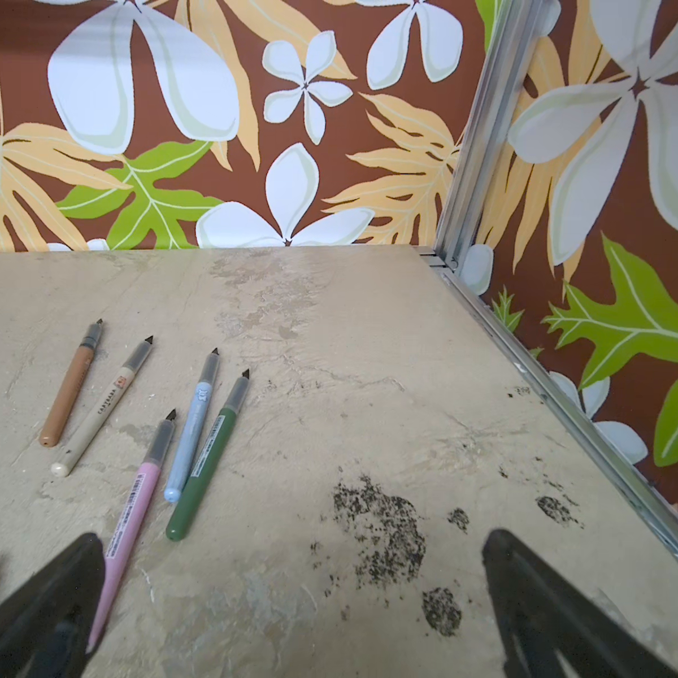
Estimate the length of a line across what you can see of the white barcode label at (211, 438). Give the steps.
True size ~ 4.0 cm
Edge pixels: (194, 476), (222, 415)
Size in the image = sqrt((222 - 194)**2 + (476 - 415)**2) = 67 px
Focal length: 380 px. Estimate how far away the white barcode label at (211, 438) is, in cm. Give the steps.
Distance from the camera = focal length * true size / size in the image = 380 * 4.0 / 67 = 22.7 cm
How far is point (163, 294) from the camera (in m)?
0.373
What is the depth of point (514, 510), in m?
0.219
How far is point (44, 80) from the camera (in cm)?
37.3
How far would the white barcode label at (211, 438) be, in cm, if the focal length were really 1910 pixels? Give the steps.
Distance from the camera = focal length * true size / size in the image = 1910 * 4.0 / 67 = 114.0 cm
